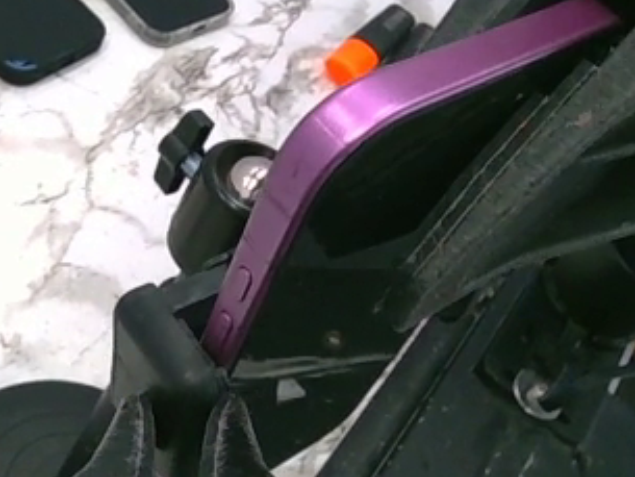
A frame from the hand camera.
the spot at pixel (105,11) or the spot at pixel (338,132) farther away	the spot at pixel (105,11)
camera-to-spot at pixel (332,369) distance	16.6 centimeters
measured depth of the spot at pixel (506,311)	49.2 centimeters
closer: the spot at pixel (348,165) or the spot at pixel (202,44)	the spot at pixel (348,165)
depth of the spot at pixel (125,434)	11.7 centimeters
